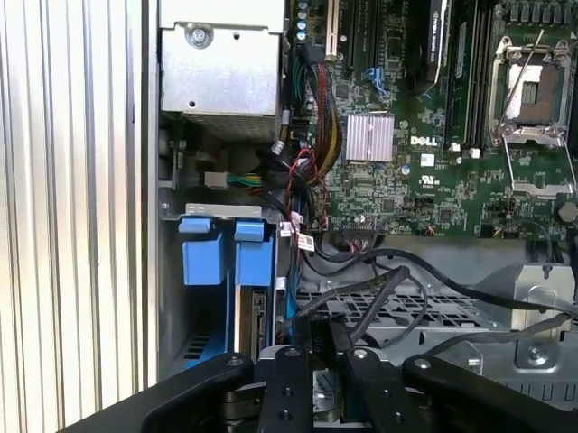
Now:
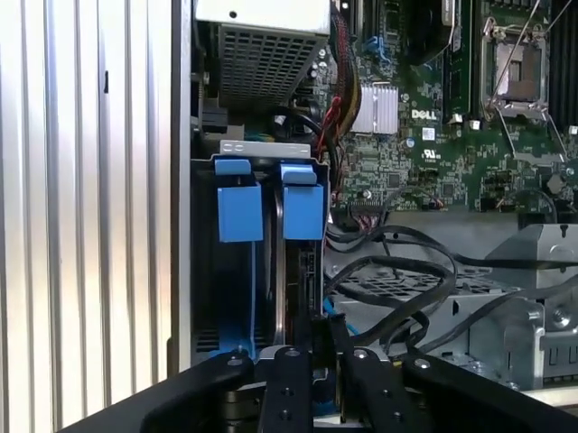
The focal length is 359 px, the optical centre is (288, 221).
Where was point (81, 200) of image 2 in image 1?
[111, 217]
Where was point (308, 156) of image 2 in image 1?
[259, 216]
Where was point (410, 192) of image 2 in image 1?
[404, 217]
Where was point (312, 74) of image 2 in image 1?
[308, 107]
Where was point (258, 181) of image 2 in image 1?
[222, 232]
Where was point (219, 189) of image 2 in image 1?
[184, 244]
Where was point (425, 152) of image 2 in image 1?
[423, 178]
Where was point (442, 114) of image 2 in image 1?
[443, 140]
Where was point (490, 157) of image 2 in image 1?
[495, 183]
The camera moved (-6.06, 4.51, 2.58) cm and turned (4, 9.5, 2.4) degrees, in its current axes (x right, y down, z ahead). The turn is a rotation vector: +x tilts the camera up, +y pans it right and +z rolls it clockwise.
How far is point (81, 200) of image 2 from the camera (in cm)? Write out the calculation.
In image 1: (111, 217)
Lens distortion: small
Without the rotation = (111, 217) rotated by (-4, -9.5, -2.4) degrees = (30, 253)
Parallax in y = 253 − 200 = 53 px
Pixels from centre = 253 − 221 = 32 px
Depth = (focal length × move down − pixels from centre × move ahead) ÷ parallax = (359 × 4.51 − 32 × 2.58) ÷ 53 = (1619.09 − 82.56) ÷ 53 = 1536.53 ÷ 53 = 29.0 cm
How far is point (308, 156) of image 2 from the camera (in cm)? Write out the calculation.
In image 1: (259, 216)
Lens distortion: small
Without the rotation = (259, 216) rotated by (-4, -9.5, -2.4) degrees = (198, 244)
Parallax in x = 198 − 308 = -110 px
Pixels from centre = 198 − 288 = -90 px
Depth = (focal length × move right − pixels from centre × move ahead) ÷ parallax = (359 × (-6.06) − (-90) × 2.58) ÷ (-110) = (-2175.54 − (-232.2)) ÷ (-110) = -1943.34 ÷ (-110) = 17.7 cm
